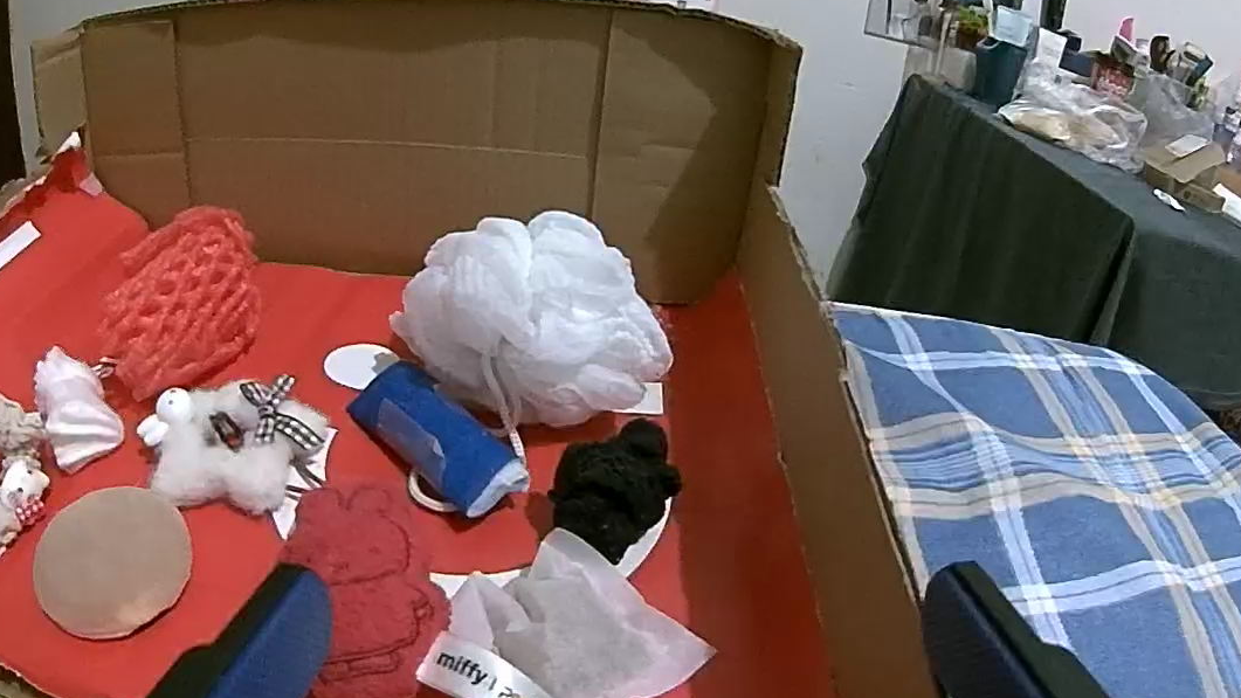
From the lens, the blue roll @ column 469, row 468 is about 0.21 meters away.
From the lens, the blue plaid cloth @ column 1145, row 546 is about 0.22 meters away.
